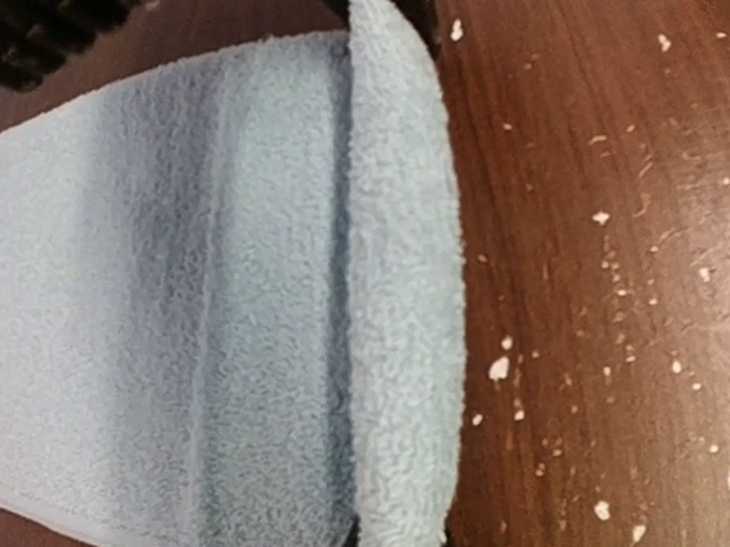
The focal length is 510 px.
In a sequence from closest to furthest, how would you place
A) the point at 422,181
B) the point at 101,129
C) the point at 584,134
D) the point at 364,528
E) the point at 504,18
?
the point at 364,528, the point at 422,181, the point at 584,134, the point at 504,18, the point at 101,129

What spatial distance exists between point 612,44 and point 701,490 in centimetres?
12.2

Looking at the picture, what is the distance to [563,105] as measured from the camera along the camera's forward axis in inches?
5.01

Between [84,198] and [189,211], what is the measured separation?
0.051 meters

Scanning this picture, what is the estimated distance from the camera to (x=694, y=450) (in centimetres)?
9.1

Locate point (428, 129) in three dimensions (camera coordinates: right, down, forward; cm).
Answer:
(1.3, -3.1, 10.6)

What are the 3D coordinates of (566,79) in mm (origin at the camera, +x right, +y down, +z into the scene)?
(56, -55, 129)

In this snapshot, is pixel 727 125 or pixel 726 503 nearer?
pixel 726 503

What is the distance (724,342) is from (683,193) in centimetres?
3.8

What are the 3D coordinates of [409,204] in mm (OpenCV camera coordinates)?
(9, -13, 99)

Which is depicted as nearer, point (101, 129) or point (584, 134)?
point (584, 134)

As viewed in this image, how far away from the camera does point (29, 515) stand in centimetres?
14.0

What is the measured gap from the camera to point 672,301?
0.103m

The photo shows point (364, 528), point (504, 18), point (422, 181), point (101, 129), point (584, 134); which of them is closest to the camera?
point (364, 528)

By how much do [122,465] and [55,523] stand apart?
44 mm

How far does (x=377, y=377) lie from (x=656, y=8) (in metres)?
0.140

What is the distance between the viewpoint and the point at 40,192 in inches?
6.67

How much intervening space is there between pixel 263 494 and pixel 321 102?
102 mm

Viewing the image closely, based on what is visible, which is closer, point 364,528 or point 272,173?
point 364,528

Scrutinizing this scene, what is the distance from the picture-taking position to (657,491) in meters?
0.091

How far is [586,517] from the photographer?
0.095 metres

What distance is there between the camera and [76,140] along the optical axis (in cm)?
16.8

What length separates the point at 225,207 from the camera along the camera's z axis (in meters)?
0.135
